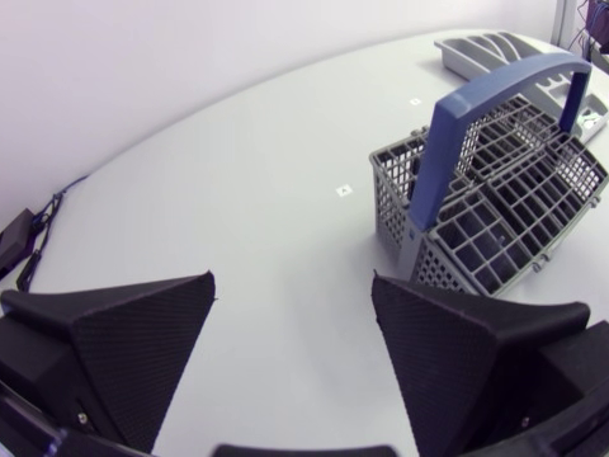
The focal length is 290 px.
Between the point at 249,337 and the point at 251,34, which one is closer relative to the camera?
the point at 249,337

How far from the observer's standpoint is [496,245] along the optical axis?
0.16m

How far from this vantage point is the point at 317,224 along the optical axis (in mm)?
344

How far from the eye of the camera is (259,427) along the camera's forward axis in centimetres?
22.9

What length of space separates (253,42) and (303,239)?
0.44m

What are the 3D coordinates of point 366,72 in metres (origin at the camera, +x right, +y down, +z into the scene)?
(0.127, -0.316, 0.517)

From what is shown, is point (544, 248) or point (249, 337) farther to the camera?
point (249, 337)

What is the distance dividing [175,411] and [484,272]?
0.32 meters

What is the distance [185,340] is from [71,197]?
67.6 cm

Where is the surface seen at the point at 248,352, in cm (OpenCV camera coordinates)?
(-5.8, 12.9, 27.4)

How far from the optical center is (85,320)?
4.2 centimetres

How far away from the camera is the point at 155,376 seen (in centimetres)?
6.4

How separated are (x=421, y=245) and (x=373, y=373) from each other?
0.448ft

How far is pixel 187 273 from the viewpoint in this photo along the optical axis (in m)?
0.34

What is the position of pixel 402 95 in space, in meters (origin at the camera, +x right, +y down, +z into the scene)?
(0.177, -0.235, 0.454)

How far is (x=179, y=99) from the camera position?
0.53 meters

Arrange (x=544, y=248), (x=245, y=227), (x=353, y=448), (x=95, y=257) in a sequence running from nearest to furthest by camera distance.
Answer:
1. (x=544, y=248)
2. (x=353, y=448)
3. (x=245, y=227)
4. (x=95, y=257)

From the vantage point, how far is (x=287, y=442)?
217 mm

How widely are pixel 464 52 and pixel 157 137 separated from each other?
27.56 inches

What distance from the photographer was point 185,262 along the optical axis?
0.35 meters

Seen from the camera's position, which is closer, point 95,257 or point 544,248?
point 544,248

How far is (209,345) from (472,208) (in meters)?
0.28

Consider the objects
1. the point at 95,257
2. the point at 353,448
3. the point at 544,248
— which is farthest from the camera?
the point at 95,257
